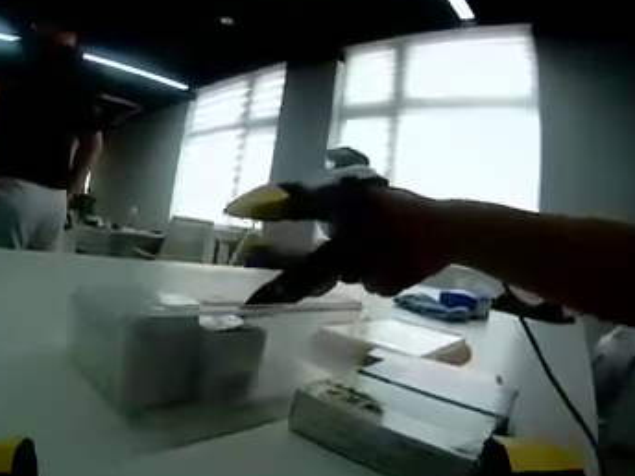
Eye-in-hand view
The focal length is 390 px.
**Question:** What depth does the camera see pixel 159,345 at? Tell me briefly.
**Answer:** I'd estimate 0.22 m.

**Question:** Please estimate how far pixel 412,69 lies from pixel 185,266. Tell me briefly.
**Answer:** It's about 2.25 m.

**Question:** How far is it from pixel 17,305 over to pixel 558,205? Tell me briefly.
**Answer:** Just about 2.33 m.

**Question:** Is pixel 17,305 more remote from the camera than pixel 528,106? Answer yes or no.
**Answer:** No.

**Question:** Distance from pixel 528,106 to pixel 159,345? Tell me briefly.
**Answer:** The distance is about 2.47 m.

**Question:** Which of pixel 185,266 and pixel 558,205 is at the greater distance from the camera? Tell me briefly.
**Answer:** pixel 558,205

